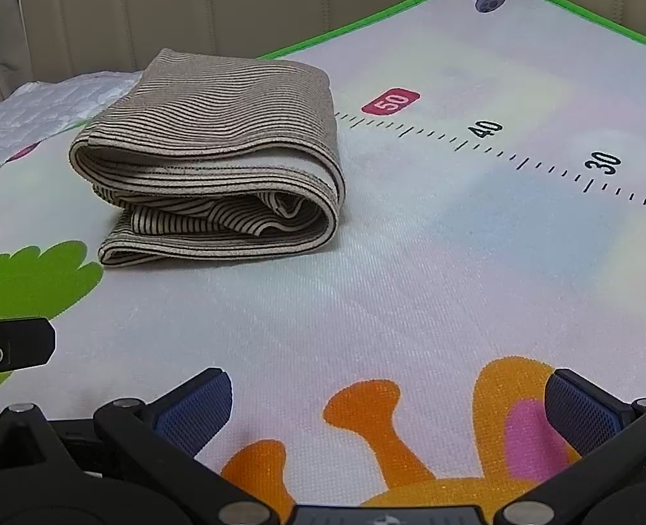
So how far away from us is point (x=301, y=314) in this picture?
8.8 inches

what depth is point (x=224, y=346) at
8.5 inches

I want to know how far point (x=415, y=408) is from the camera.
7.0 inches

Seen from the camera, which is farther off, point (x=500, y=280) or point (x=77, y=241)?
Point (x=77, y=241)

